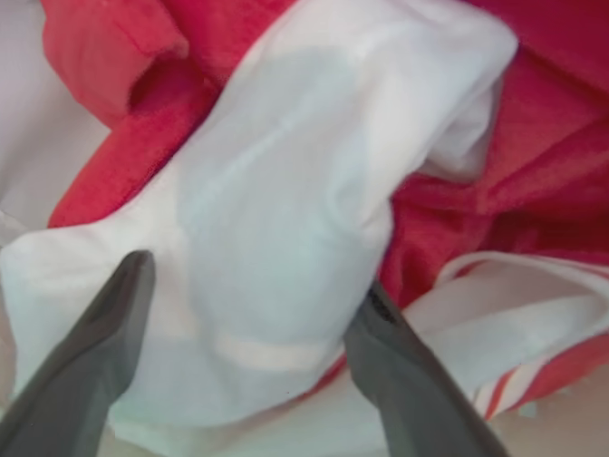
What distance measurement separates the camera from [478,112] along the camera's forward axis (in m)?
0.10

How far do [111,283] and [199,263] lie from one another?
19 millimetres

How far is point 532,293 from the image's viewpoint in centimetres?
10.0

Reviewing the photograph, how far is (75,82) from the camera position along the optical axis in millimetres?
95

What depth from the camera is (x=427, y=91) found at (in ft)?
0.26

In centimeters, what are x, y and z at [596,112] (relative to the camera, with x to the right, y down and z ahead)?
(6.3, -2.5, 10.6)

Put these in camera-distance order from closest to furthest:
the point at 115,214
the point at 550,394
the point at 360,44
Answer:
the point at 360,44
the point at 115,214
the point at 550,394

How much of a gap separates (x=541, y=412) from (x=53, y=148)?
0.18 metres

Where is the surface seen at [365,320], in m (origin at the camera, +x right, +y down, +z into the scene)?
(0.012, 0.018, 0.088)

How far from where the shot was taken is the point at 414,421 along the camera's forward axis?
0.07m

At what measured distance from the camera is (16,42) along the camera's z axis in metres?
0.12

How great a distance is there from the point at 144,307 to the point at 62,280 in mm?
25

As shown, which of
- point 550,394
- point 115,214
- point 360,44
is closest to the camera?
point 360,44

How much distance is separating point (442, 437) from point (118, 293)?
0.06m

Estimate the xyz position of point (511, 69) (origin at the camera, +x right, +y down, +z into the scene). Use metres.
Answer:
(0.045, -0.035, 0.105)

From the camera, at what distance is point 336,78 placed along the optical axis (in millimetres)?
78

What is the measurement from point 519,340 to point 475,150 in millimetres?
43

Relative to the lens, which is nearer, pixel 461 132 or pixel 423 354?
pixel 423 354

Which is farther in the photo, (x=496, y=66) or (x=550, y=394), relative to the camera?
(x=550, y=394)

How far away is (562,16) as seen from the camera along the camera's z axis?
9.4cm

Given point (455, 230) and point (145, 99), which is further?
point (455, 230)

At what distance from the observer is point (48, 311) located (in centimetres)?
9.5
